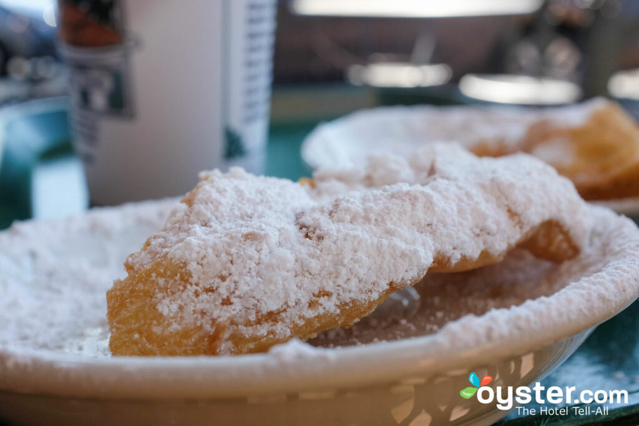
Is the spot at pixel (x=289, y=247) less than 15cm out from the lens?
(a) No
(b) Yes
a
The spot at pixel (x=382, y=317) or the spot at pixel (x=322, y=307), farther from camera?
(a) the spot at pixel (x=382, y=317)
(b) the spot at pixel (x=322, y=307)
a
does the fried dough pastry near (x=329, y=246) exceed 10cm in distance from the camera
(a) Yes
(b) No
a
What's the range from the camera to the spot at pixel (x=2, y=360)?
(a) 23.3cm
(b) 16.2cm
b
